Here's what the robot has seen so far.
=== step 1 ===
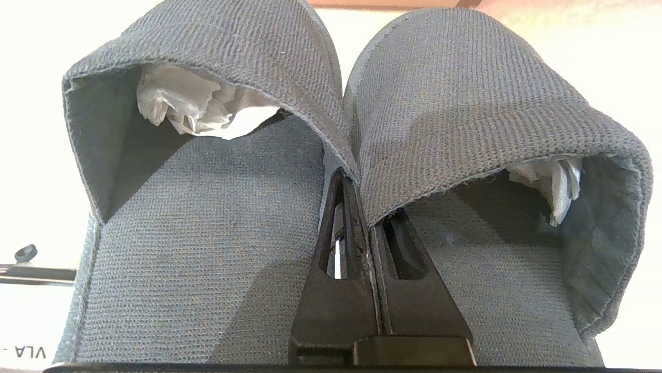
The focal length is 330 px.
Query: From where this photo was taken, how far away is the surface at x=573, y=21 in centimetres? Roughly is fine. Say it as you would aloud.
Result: fifty-three centimetres
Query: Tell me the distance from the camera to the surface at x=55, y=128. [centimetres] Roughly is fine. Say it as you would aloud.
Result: fifty-seven centimetres
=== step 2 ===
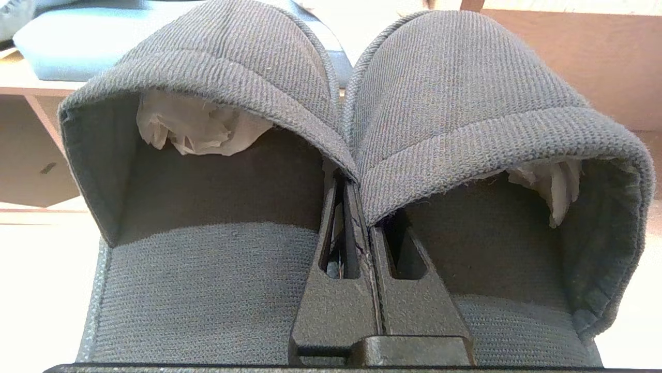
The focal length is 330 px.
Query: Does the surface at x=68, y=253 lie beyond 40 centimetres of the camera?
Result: yes
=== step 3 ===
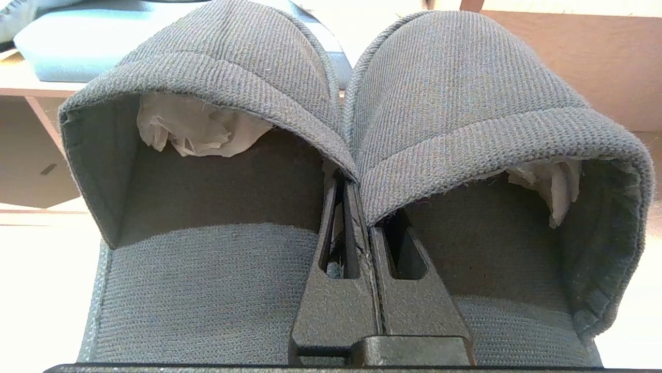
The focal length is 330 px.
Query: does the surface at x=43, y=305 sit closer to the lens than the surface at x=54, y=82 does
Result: no
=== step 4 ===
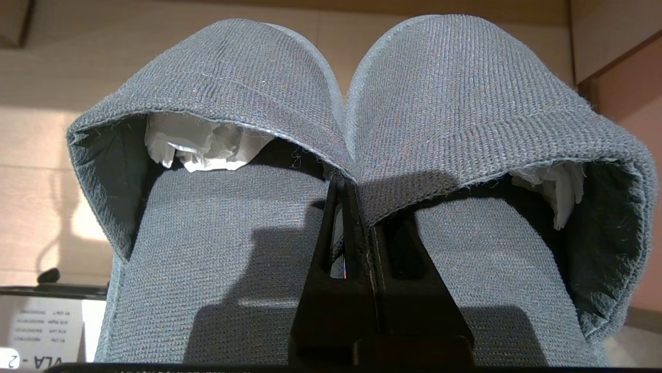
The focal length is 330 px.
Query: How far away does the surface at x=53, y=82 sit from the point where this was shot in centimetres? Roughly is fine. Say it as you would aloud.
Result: sixty-six centimetres
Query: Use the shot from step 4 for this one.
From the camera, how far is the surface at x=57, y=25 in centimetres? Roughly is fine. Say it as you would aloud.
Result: sixty-eight centimetres
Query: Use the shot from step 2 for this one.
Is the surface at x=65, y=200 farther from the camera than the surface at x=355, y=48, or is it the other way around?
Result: the surface at x=65, y=200
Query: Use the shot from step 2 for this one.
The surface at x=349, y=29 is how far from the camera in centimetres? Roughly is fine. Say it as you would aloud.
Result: fifty-seven centimetres
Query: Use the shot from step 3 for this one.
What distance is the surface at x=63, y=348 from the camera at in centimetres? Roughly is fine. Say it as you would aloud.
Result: seventy-one centimetres
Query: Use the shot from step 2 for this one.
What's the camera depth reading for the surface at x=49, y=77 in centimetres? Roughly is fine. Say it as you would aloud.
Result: sixty-two centimetres
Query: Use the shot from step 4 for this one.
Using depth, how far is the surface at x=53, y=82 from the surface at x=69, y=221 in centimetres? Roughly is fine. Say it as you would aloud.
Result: twenty-eight centimetres
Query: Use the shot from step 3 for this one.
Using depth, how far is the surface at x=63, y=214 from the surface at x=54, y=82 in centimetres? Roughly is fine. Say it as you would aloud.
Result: forty-two centimetres
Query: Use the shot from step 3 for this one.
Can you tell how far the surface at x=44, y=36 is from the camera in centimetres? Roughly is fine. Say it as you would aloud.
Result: fifty-eight centimetres
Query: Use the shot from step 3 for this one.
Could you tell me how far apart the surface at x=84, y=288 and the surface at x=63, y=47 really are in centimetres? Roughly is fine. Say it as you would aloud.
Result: fifty-four centimetres
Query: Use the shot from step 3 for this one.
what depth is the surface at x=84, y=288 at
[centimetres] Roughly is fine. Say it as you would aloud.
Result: seventy-nine centimetres
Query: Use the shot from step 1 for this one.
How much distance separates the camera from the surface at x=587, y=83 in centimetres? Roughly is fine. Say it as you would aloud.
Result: fifty-four centimetres
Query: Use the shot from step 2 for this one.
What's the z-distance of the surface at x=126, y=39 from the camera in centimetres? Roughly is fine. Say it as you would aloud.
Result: fifty-eight centimetres
